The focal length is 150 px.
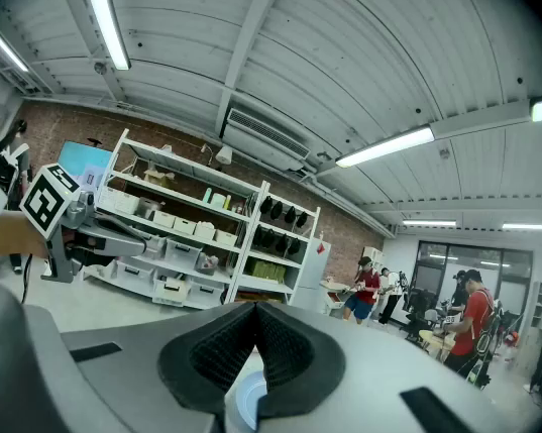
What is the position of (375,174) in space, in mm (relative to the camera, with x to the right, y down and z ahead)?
(1972, -802, 2598)

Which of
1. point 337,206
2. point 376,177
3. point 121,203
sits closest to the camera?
point 121,203

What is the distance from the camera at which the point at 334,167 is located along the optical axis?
8.373ft

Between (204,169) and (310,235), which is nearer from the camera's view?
(204,169)

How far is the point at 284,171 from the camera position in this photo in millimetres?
2920

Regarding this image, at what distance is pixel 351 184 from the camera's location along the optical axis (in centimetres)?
327.3

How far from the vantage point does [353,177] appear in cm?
298.4

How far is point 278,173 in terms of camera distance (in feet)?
9.499

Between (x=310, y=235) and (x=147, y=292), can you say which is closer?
(x=147, y=292)

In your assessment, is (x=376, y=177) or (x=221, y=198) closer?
(x=221, y=198)

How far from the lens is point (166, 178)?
161.9cm

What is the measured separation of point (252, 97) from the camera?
1649 mm

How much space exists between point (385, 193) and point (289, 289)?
2.924 m

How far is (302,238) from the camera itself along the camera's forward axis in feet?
7.791

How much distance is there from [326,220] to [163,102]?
13.437 feet

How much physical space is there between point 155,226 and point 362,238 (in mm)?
4950

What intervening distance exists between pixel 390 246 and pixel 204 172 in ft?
19.389

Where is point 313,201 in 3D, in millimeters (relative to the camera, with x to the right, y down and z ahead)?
(948, -341, 3412)

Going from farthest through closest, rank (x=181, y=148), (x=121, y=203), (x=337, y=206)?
(x=337, y=206) > (x=181, y=148) > (x=121, y=203)

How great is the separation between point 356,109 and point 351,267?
3886 millimetres

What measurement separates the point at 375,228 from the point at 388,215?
0.540 meters

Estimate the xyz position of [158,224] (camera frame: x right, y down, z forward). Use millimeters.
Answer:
(-1292, 82, 1508)

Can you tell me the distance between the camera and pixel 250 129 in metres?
1.995
